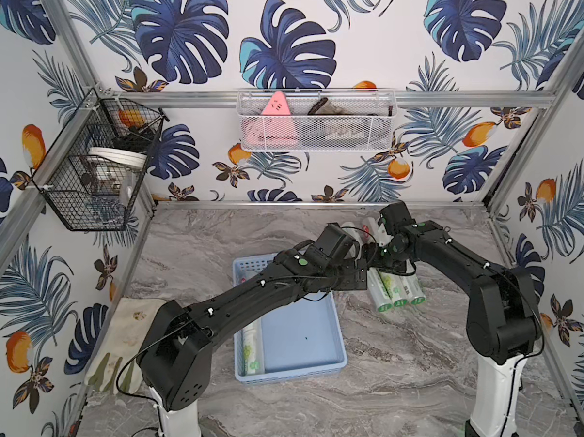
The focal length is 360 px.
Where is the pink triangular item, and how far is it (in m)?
(272, 129), 0.887 m
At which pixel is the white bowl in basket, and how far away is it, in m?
(117, 159), 0.802 m
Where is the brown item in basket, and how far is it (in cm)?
(323, 107), 92.3 cm
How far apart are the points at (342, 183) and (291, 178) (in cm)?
17.6
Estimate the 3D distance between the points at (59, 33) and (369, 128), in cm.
73.9
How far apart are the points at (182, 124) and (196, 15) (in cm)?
31.0
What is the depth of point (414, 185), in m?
1.229
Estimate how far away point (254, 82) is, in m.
0.948
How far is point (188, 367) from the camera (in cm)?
45.4
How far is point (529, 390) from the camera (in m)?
0.855
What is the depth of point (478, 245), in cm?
113.6
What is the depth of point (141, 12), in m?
0.813
